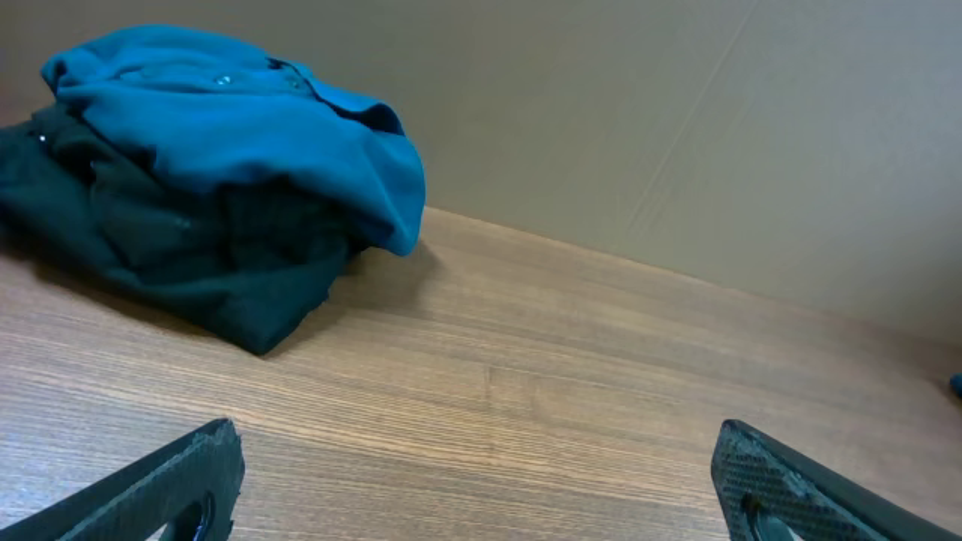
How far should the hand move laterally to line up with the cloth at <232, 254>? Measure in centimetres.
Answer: Left 16.6 centimetres.
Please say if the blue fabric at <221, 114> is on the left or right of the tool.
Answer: Left.
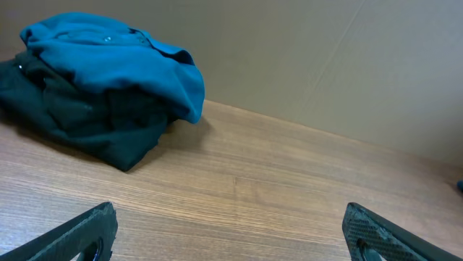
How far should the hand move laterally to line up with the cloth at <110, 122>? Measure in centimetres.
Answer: Left 17.0 centimetres.
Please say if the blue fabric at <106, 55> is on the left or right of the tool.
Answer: Left.
